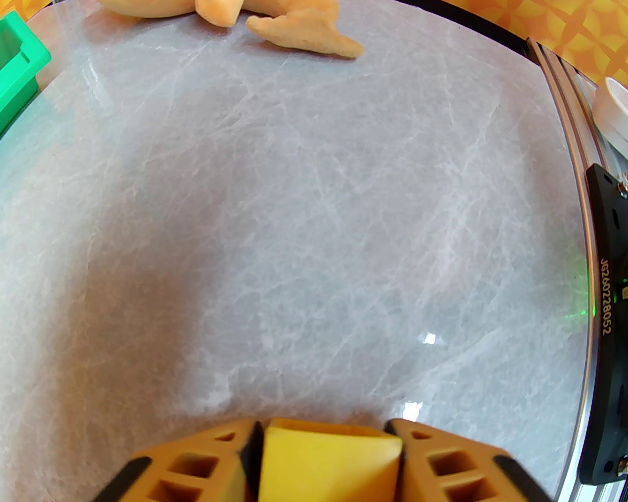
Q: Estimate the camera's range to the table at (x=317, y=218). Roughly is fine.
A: roughly 12 cm
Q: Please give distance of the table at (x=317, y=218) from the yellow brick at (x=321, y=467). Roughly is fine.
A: roughly 9 cm
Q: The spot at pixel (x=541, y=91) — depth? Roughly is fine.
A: roughly 20 cm
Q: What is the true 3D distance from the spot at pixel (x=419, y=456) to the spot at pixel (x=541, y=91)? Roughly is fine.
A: roughly 28 cm
